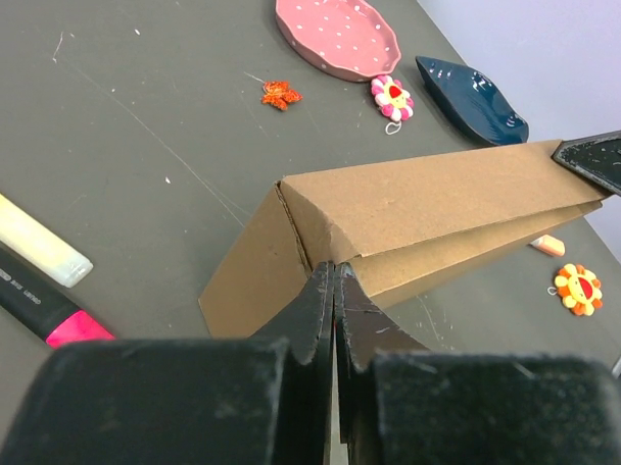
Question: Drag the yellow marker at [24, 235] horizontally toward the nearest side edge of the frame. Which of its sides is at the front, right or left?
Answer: left

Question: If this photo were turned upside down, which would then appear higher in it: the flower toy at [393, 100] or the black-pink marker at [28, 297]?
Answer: the black-pink marker

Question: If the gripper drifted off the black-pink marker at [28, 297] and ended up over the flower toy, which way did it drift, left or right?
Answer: right

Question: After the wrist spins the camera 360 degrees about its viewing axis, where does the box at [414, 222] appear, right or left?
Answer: right

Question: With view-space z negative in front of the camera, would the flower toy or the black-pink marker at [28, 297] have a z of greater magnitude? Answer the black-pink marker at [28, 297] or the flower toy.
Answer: the flower toy

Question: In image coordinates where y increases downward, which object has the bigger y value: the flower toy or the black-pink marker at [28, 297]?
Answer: the black-pink marker

